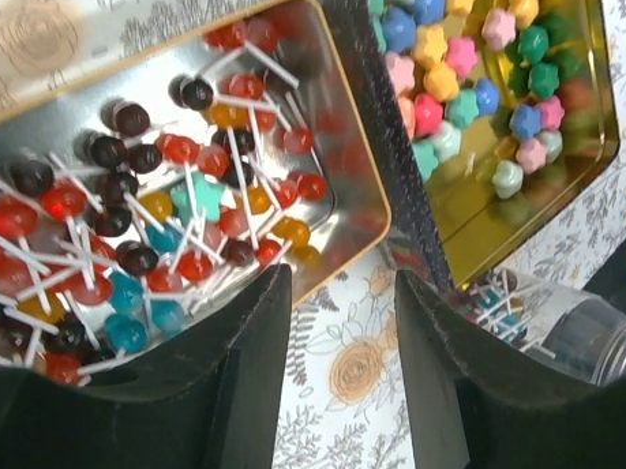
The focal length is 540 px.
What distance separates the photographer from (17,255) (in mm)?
196

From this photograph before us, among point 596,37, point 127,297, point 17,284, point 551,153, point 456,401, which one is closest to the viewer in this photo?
point 456,401

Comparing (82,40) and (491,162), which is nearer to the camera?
(82,40)

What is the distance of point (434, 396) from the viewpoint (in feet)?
0.280

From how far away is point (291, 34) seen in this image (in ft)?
0.761

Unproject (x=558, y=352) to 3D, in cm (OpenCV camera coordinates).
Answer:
(13.2, 6.4, 28.1)

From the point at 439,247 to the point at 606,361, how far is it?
0.327 feet

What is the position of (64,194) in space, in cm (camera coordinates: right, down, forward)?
(-9.4, -1.5, 20.7)

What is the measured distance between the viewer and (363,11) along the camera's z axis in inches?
8.48

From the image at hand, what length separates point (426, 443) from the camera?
94mm

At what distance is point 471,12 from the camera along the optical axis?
0.308m

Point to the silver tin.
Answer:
[310,47]

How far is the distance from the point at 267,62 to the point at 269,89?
0.017 metres

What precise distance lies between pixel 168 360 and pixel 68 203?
5.75 inches

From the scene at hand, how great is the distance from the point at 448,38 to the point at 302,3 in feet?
0.415

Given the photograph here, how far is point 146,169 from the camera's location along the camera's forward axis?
0.221m

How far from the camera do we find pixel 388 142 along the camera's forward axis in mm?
248

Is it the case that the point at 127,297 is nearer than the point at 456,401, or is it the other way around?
the point at 456,401
